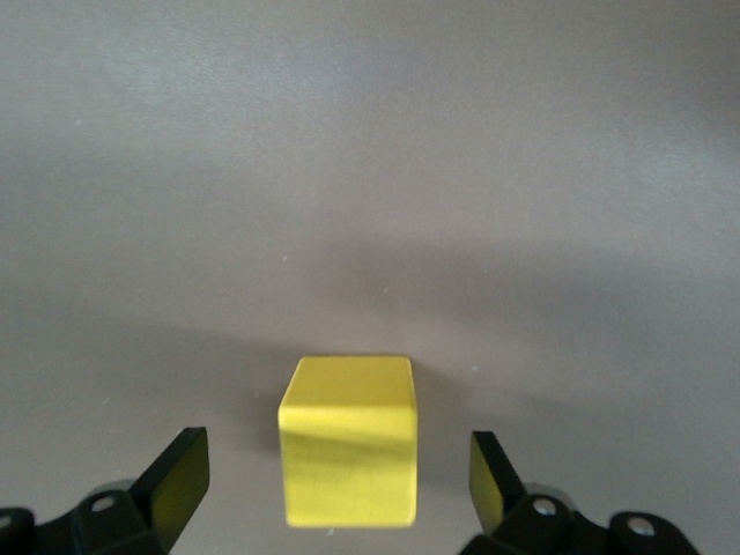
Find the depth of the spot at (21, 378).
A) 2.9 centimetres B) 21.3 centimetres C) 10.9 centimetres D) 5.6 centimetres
B
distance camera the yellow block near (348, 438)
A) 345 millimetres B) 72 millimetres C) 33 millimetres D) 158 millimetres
D
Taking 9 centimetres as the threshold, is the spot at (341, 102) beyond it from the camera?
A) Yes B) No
A
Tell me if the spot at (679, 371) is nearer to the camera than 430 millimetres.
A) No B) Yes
B
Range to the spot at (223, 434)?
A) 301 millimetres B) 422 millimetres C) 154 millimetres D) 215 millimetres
D
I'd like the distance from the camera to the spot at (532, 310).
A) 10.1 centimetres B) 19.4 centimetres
B
